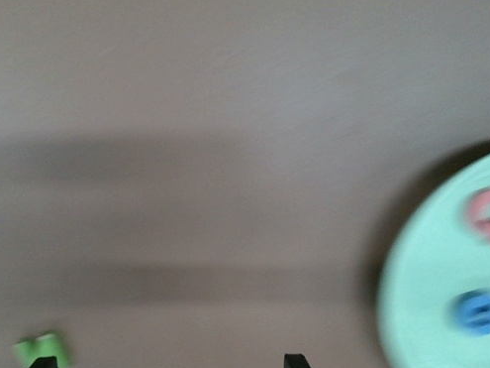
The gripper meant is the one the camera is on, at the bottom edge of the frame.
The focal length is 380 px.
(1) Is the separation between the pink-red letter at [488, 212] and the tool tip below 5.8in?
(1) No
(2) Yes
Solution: 1
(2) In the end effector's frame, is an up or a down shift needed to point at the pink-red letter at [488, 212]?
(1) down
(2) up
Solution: 2
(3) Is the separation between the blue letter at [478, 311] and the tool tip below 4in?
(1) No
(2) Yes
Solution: 1
